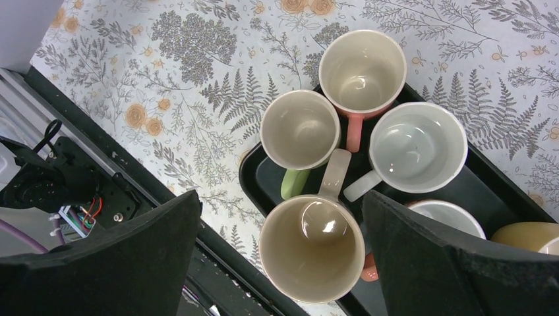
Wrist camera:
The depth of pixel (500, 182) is 313 millimeters.
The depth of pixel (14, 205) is 345 millimeters.
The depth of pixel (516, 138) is 327 millimeters.
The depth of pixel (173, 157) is 439 millimeters.
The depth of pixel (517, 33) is 330 millimeters.
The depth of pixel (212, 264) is 416 millimeters.
